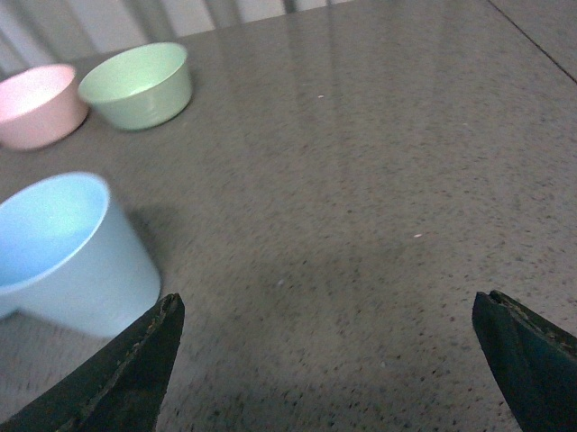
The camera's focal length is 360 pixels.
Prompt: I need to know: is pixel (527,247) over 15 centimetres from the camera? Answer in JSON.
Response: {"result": true}

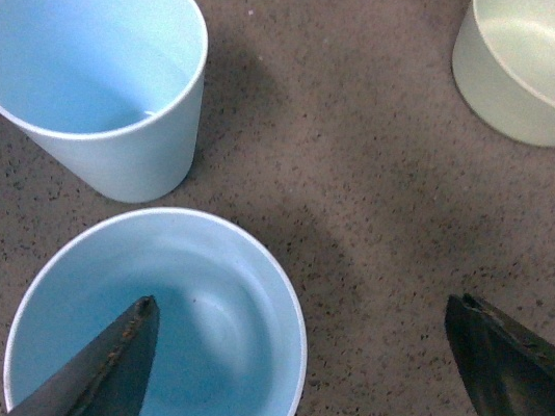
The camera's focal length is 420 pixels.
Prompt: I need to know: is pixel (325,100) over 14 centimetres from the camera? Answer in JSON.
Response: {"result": true}

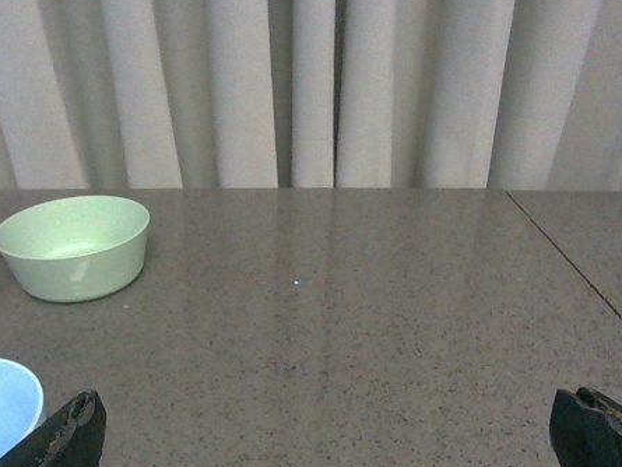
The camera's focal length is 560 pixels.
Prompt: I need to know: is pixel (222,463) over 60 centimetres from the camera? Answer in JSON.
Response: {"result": false}

